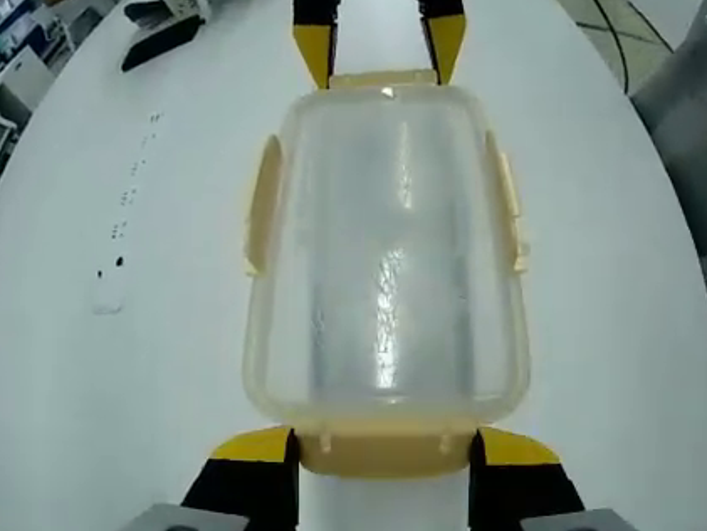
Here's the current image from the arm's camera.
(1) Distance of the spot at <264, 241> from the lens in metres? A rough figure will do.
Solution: ~0.14 meters.
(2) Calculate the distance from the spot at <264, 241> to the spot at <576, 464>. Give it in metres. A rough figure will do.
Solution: ~0.25 meters.
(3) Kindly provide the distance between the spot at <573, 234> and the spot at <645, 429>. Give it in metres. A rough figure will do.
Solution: ~0.18 meters.
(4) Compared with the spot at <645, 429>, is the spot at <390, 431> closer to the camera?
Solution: Yes.
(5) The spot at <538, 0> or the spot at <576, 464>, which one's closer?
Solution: The spot at <576, 464>.
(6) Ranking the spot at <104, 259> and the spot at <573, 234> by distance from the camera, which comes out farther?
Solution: The spot at <104, 259>.
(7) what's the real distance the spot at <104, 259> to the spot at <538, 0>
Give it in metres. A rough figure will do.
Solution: ~0.70 meters.
